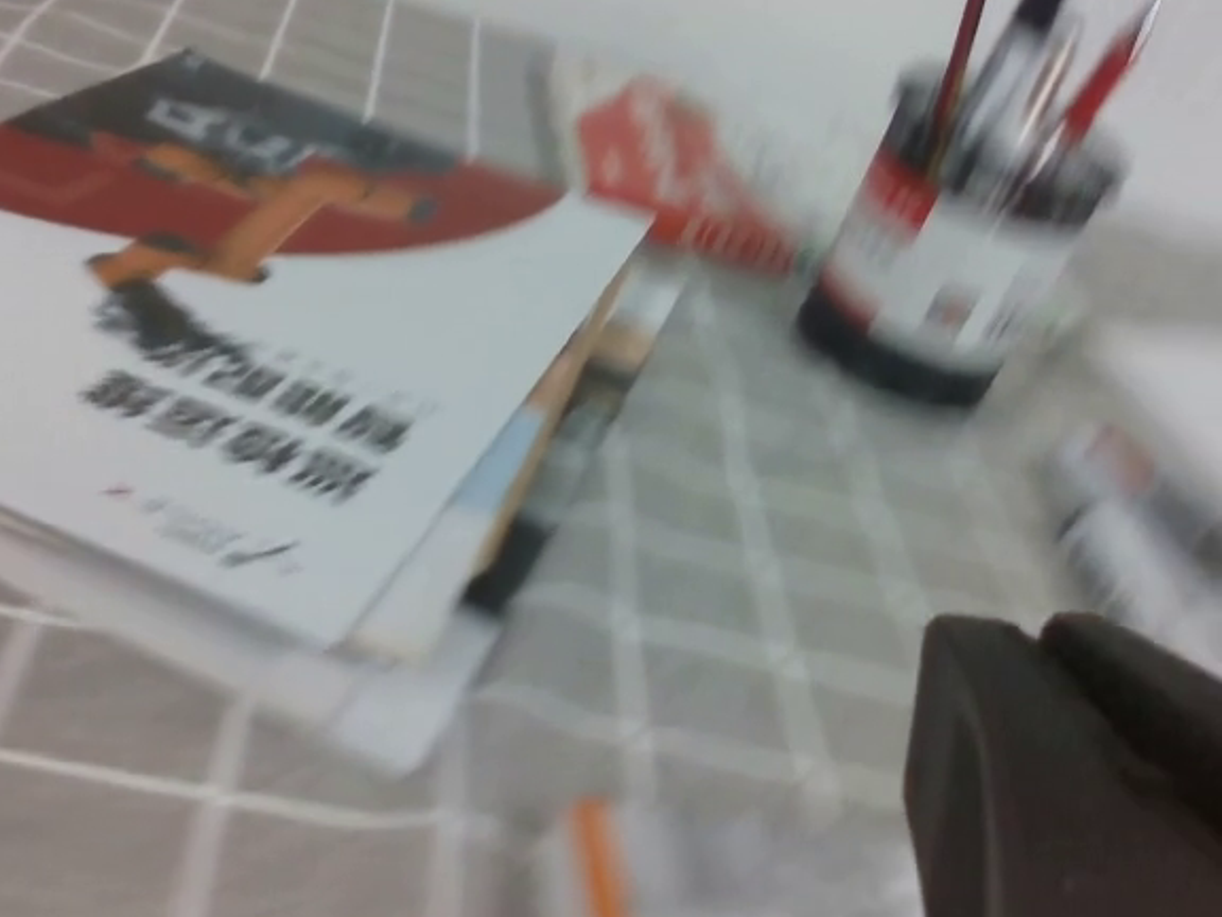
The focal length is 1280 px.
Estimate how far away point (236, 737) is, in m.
0.274
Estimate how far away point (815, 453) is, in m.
0.444
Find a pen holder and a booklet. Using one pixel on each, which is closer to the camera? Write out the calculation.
Pen holder: pixel (940, 264), depth ≈ 46.4 cm
Booklet: pixel (211, 325), depth ≈ 37.1 cm
Compare the depths: 37.1 < 46.4
Answer: booklet
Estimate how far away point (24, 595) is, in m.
0.287
